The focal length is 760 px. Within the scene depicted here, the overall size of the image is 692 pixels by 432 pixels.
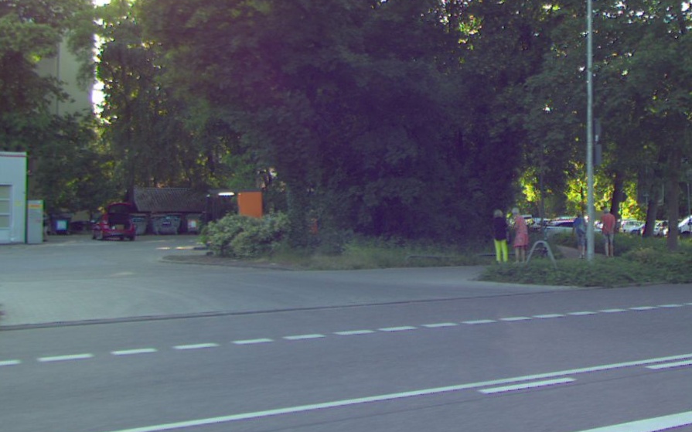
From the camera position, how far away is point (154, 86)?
52.1 meters

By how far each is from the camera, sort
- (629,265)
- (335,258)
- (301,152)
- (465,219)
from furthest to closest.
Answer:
1. (465,219)
2. (301,152)
3. (335,258)
4. (629,265)

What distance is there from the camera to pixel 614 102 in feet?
54.2

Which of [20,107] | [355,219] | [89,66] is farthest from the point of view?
[20,107]

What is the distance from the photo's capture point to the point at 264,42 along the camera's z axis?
71.6 feet

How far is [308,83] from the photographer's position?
23159 millimetres

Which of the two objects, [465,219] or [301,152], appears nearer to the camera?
[301,152]

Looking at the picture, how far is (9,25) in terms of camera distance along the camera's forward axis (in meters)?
47.1

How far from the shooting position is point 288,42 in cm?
2150

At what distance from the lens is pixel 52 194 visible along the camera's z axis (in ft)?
168

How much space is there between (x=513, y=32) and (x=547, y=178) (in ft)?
45.4

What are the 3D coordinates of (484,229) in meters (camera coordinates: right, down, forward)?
(4.94, 0.44, 26.81)

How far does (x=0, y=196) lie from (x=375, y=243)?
2279 cm

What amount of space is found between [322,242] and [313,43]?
564cm

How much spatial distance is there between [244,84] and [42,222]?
2291 centimetres

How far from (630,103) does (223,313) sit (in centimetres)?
1139

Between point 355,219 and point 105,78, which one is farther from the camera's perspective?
point 105,78

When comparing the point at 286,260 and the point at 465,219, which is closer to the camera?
the point at 286,260

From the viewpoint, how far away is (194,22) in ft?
69.2

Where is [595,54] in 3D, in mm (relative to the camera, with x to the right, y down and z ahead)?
(5988, -3705, 17718)

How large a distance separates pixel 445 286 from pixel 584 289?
263 centimetres

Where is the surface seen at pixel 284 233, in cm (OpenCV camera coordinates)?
(-183, 51, 2339)

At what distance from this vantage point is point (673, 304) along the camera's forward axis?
11.4m
